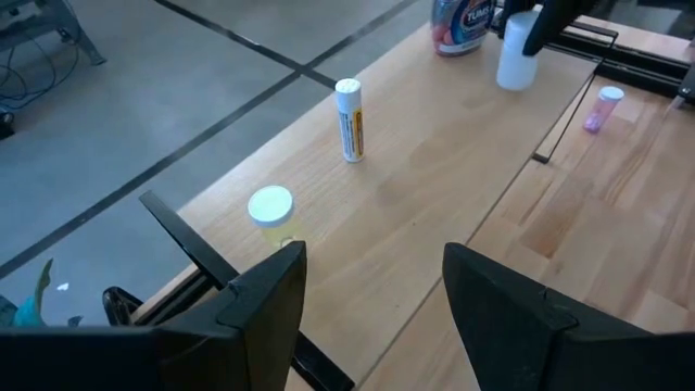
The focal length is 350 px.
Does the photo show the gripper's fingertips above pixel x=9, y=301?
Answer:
yes
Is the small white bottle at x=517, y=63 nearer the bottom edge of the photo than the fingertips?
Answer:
no
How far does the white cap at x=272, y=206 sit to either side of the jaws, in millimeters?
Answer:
56 mm to the left
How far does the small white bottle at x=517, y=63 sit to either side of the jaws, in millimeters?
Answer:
143 mm to the right
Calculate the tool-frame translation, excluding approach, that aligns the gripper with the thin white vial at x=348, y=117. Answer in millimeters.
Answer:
12 mm to the left, then 22 mm up
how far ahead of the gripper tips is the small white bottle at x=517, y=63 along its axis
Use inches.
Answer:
10 in
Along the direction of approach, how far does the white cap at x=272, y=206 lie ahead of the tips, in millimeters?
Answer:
95 mm
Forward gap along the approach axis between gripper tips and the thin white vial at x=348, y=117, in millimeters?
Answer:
174 mm
